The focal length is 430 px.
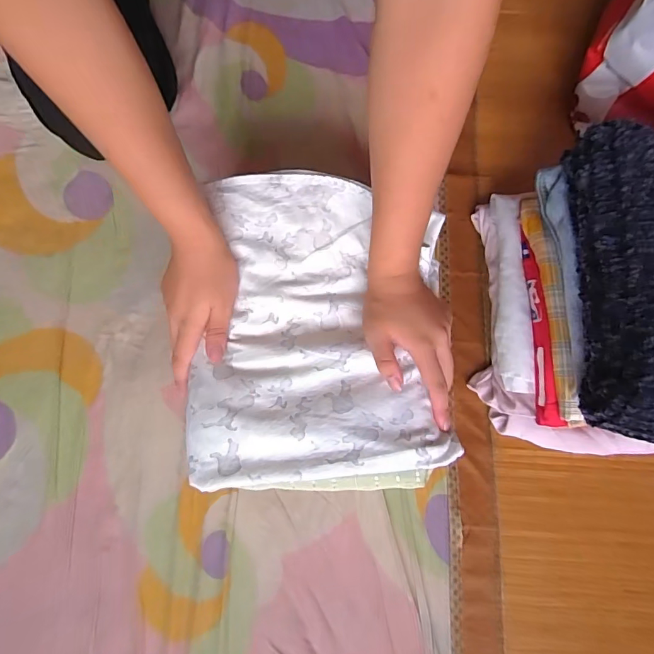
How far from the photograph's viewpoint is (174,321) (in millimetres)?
430

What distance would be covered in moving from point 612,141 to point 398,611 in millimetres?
513

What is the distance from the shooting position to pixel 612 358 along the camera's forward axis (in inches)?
14.47

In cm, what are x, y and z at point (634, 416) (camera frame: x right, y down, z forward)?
(25.2, 7.3, 35.1)

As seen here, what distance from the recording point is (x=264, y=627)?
17.93 inches

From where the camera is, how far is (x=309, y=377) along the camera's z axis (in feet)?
1.357

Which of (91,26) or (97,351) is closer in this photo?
(91,26)

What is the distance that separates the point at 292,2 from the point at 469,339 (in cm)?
54.7

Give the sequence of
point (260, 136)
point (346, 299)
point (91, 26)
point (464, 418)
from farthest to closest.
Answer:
point (260, 136) → point (464, 418) → point (346, 299) → point (91, 26)

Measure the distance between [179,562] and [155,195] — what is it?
1.266 ft

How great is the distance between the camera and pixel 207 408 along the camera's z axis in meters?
0.401

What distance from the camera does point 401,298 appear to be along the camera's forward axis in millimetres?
410

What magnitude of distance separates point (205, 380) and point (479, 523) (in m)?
0.336

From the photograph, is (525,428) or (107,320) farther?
(107,320)

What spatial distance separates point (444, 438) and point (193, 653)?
1.134 feet

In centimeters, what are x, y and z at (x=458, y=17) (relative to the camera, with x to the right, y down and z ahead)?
(8.3, -19.6, 27.0)

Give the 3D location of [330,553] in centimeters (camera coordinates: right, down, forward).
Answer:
(0.4, 25.0, 47.3)

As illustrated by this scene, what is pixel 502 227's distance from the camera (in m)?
0.512

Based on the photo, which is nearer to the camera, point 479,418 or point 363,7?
point 479,418

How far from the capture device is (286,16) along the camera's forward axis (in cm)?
62.2

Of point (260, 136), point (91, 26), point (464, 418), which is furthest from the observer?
point (260, 136)

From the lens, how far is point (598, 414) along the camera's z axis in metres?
0.375

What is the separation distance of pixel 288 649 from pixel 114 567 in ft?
0.683
